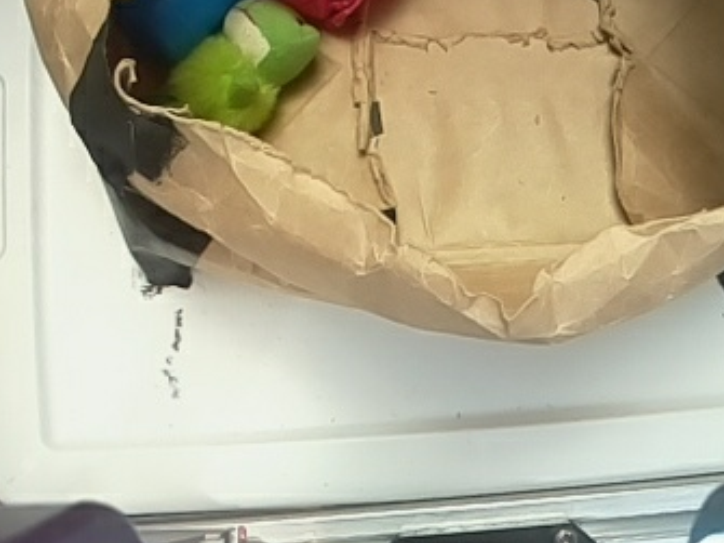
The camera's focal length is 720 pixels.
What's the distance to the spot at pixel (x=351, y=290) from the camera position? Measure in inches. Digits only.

7.2

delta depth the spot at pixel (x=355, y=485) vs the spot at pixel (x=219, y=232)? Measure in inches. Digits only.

3.7

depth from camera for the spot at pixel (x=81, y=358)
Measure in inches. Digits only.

11.7

